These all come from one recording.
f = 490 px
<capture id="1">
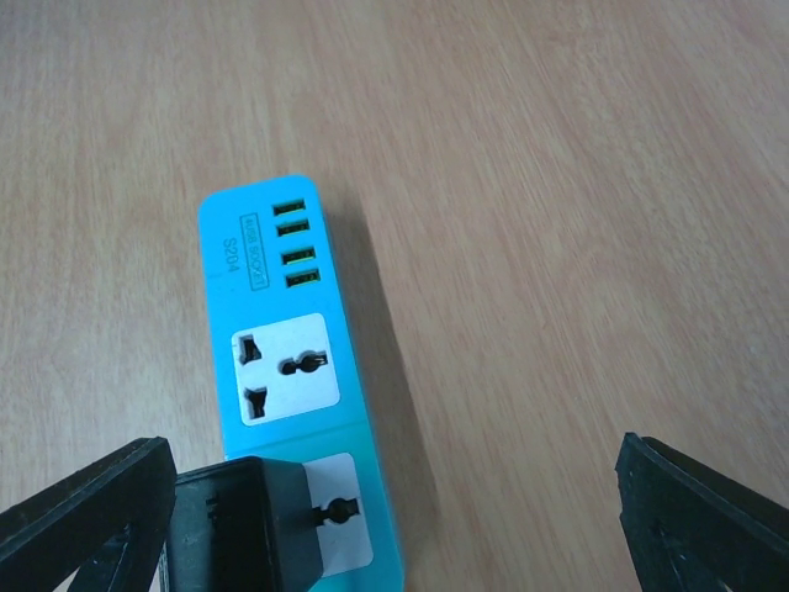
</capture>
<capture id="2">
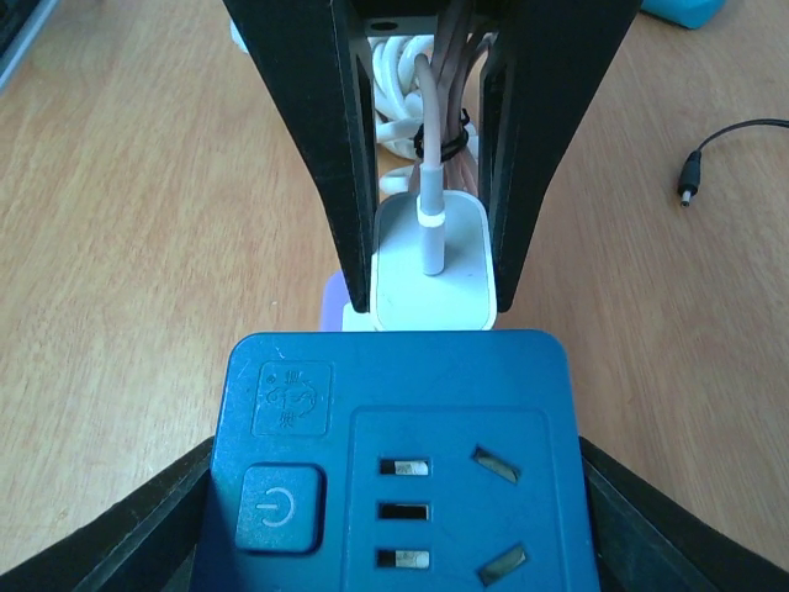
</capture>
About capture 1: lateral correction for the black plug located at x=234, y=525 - Left
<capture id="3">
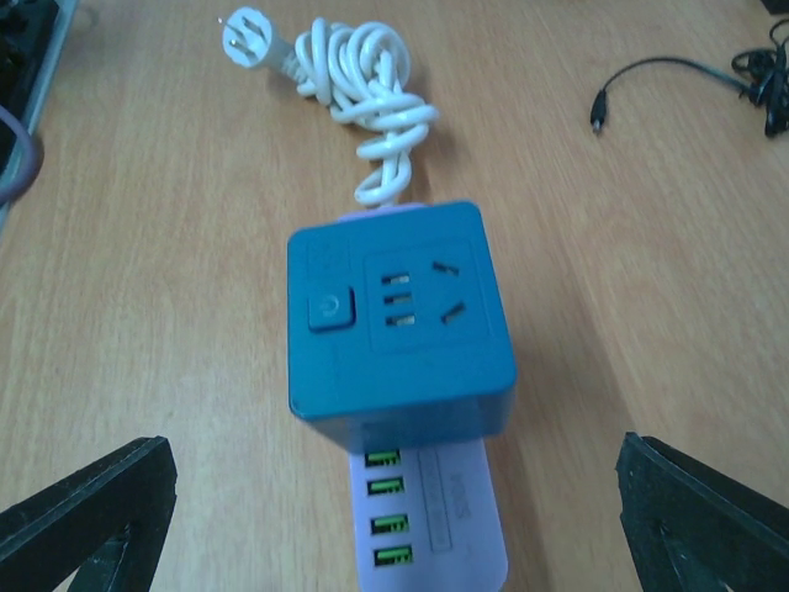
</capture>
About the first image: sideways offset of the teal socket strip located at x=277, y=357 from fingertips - Left by 4.1cm
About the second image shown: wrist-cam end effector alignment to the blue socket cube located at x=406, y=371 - Right by 0.2cm / up by 2.5cm
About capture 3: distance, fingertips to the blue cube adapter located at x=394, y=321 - 4.5cm
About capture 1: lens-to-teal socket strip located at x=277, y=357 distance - 16.9cm
